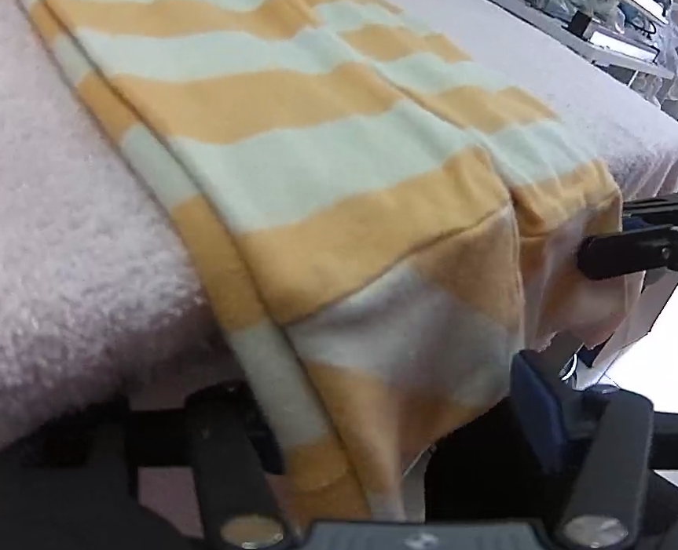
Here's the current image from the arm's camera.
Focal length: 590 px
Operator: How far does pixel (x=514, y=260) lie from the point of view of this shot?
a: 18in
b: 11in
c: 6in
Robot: c
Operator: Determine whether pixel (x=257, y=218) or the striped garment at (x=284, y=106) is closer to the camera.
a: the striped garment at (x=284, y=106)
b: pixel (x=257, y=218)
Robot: b
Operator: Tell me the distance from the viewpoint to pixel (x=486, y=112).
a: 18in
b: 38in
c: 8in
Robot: c
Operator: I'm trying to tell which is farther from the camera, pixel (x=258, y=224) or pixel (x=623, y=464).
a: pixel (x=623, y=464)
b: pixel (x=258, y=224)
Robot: b
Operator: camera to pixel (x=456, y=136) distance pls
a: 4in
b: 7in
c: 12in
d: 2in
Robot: b
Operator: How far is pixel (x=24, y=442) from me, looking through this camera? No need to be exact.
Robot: 3in.
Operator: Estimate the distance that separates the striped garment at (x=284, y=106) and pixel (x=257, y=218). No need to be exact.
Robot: 2in.
